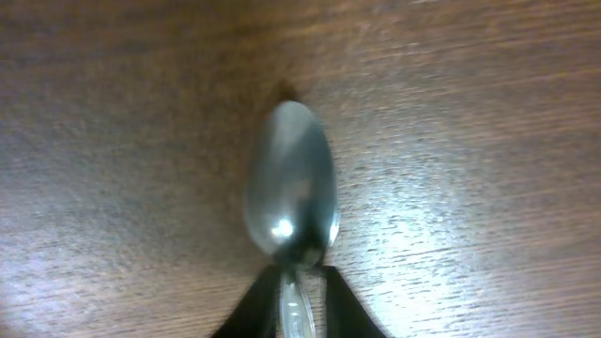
The z-distance from the camera to the metal spoon is 0.08 metres.
